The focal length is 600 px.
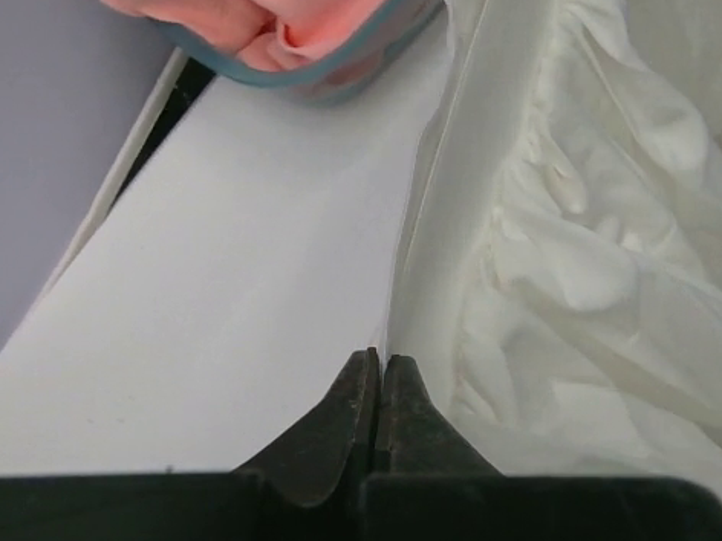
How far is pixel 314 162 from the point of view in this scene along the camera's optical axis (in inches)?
19.72

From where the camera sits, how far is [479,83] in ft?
0.56

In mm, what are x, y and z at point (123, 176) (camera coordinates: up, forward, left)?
(86, 573, 218)

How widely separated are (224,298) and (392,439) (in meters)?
0.42

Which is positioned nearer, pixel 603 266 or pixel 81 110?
pixel 603 266

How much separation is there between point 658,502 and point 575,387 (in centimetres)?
16.5

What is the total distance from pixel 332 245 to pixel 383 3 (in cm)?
17.7

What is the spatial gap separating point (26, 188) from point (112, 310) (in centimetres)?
12.4

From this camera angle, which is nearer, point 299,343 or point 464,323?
point 464,323

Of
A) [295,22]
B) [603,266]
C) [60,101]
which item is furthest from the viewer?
[60,101]

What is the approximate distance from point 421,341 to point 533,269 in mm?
40

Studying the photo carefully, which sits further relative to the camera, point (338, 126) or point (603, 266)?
point (338, 126)

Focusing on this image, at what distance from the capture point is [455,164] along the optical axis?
0.559 feet

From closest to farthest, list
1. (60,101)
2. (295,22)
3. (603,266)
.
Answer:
(603,266), (295,22), (60,101)

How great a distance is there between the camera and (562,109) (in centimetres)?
17.8

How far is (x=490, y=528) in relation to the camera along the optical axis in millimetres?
31

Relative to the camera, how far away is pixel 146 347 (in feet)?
1.66

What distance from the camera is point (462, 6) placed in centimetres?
17.0

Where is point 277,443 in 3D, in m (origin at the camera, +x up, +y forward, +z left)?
(-0.026, 0.090, 0.012)

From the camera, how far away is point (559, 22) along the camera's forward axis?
0.591 ft

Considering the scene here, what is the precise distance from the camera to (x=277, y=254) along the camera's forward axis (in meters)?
0.49

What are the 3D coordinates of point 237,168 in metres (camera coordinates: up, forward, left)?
(0.086, 0.525, 0.104)

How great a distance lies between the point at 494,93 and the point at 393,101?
33.0 centimetres
